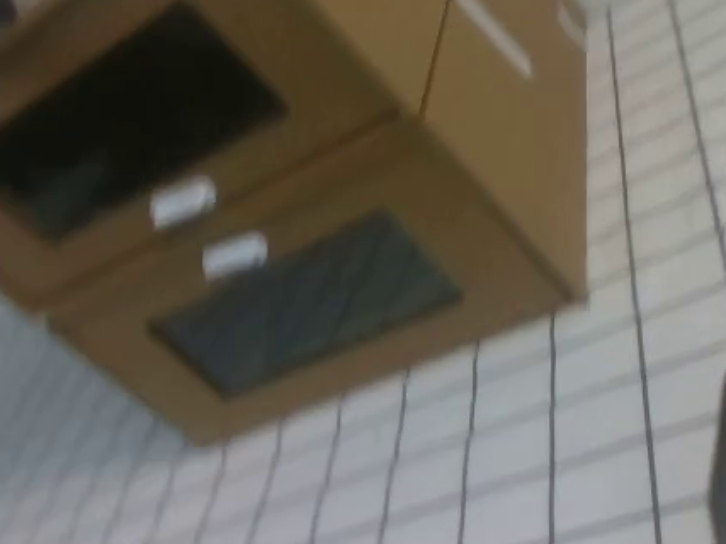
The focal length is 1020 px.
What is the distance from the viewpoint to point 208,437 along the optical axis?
67.5 cm

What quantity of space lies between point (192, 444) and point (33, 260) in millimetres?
174

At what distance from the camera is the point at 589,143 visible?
0.64m

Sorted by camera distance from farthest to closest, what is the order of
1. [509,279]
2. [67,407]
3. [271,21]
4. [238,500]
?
[67,407] > [238,500] > [509,279] > [271,21]

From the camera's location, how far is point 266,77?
1.535 feet

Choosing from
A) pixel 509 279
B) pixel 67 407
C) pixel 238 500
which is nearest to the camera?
pixel 509 279

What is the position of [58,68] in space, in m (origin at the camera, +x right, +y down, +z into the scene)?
(-0.143, -0.096, 0.487)

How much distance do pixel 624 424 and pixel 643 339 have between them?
0.160ft

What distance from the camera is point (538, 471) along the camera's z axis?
465mm

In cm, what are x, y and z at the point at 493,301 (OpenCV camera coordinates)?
(6.9, 1.6, 53.8)

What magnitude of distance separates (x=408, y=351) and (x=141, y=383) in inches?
7.00

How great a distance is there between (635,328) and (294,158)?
0.600ft

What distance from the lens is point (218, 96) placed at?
0.48 meters

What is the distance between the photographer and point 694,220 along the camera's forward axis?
516 millimetres

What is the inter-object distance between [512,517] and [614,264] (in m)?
0.15

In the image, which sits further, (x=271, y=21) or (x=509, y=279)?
(x=509, y=279)

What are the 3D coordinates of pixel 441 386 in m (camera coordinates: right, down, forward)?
(0.043, 0.063, 0.560)

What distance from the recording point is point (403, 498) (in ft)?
1.70

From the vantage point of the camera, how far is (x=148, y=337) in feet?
2.01

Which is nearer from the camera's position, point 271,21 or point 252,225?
point 271,21

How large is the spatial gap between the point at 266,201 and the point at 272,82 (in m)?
0.07

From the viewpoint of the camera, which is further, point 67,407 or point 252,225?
point 67,407

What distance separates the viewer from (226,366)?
2.030 feet
